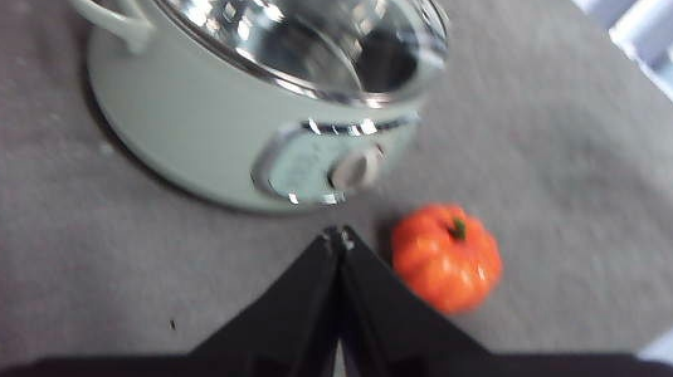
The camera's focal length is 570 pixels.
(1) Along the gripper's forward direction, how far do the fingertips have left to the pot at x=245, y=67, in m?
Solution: 0.192 m forward.
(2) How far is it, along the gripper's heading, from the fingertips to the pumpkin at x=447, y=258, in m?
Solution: 0.235 m or so.
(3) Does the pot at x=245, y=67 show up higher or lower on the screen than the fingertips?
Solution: In the image, the pot at x=245, y=67 appears higher than the fingertips.
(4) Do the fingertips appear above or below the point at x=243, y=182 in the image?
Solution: In the image, the fingertips are below the point at x=243, y=182.
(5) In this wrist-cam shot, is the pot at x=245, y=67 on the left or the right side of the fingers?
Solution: My answer: left.
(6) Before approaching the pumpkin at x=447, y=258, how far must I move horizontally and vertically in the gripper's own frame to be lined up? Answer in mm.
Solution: Go 78 mm right and 157 mm down.
